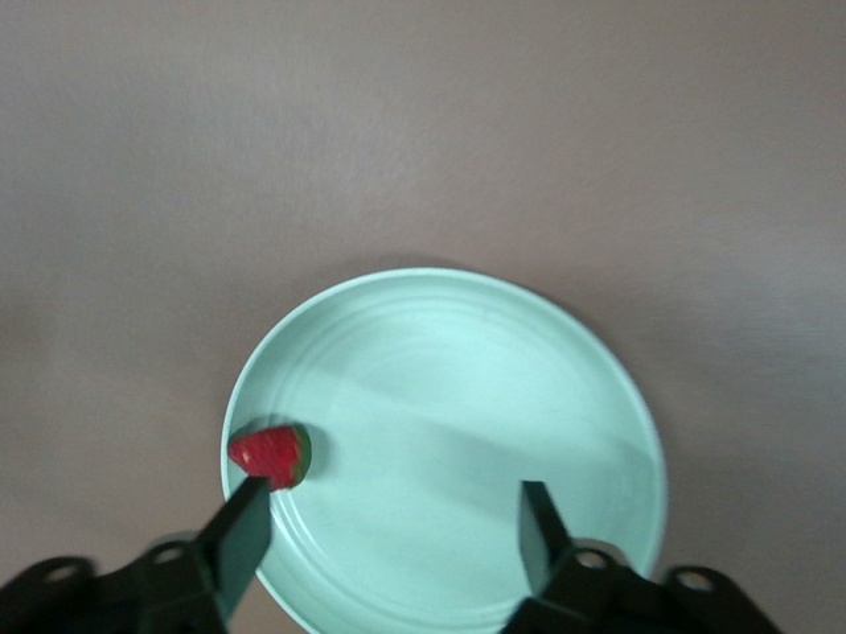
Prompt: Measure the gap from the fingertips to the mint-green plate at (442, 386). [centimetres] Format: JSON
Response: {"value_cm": 8.5}

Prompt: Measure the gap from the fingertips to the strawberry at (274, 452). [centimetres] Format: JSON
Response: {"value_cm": 9.8}

